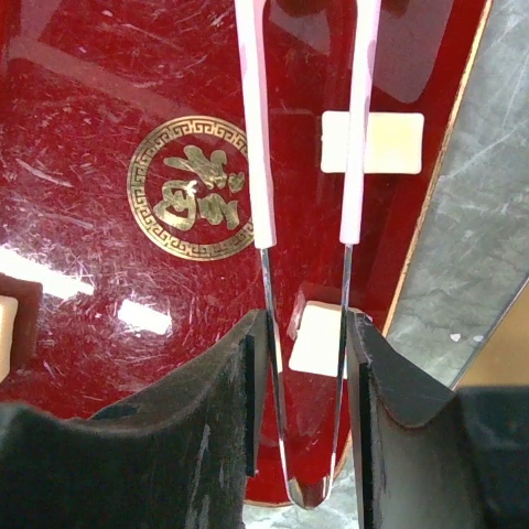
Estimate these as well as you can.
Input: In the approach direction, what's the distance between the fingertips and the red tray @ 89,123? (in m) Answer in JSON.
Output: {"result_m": 0.069}
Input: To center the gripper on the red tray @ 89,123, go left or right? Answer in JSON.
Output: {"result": "left"}
